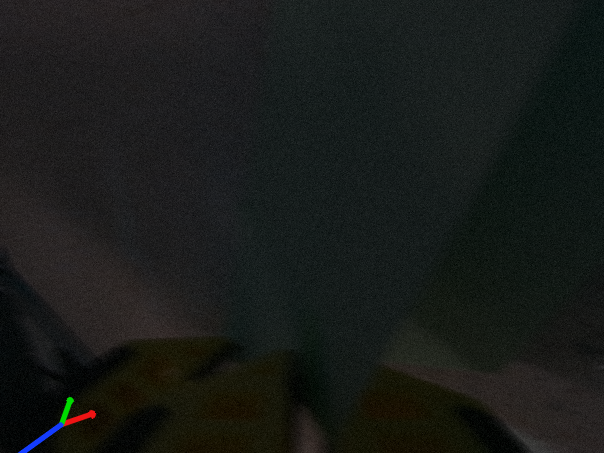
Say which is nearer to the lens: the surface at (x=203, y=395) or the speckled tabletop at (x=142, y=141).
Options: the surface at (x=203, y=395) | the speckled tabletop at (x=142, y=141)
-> the surface at (x=203, y=395)
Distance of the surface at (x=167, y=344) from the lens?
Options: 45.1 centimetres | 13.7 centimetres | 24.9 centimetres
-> 13.7 centimetres
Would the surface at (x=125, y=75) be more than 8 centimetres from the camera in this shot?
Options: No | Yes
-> Yes
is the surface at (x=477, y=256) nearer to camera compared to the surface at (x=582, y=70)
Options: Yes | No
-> No
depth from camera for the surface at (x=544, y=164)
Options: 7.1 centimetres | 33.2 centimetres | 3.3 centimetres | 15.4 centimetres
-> 7.1 centimetres
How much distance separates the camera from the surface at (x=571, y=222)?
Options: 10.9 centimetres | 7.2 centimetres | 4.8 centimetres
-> 7.2 centimetres
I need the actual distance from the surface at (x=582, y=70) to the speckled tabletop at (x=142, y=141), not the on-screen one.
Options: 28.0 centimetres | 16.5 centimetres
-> 16.5 centimetres
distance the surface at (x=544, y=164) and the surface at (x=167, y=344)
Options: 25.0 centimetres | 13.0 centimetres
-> 13.0 centimetres
